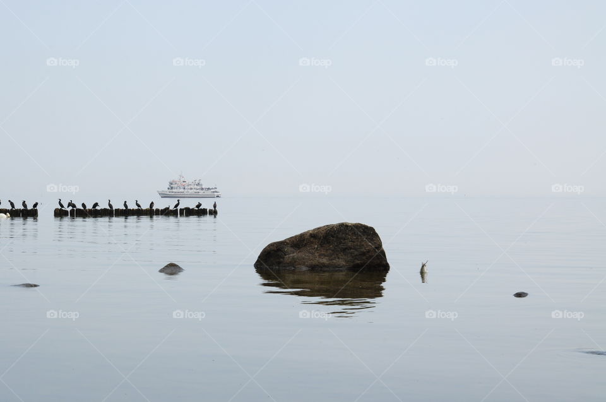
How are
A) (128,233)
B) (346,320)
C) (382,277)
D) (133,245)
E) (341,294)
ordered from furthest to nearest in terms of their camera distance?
(128,233) → (133,245) → (382,277) → (341,294) → (346,320)

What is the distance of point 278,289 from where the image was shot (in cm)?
2214

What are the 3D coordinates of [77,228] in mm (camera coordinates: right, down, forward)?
(-19134, 2308, 59625)

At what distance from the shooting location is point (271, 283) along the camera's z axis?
23.8 m

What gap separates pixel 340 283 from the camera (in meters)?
24.0

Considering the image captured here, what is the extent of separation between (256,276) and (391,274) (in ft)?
17.7

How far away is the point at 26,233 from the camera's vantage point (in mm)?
50875

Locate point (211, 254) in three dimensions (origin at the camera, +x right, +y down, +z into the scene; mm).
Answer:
(-4675, 2717, 35938)

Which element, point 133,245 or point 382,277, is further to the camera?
point 133,245

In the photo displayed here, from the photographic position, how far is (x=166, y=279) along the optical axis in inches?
961

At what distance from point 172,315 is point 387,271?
1318 centimetres

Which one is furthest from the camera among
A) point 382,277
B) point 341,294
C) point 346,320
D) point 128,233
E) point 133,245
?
point 128,233

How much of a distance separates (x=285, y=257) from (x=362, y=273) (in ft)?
10.4

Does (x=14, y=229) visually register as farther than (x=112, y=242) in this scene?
Yes

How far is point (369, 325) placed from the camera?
53.1 feet

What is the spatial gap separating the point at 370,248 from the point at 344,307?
31.8 feet

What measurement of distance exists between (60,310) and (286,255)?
38.7ft

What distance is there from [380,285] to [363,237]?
4.53 metres

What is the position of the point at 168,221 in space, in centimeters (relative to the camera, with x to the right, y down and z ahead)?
(-1497, 225, 7825)

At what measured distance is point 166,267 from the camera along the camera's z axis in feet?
87.8

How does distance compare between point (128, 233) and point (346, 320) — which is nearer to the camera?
point (346, 320)

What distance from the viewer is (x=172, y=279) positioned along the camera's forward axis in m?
24.5

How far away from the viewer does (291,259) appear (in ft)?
91.3
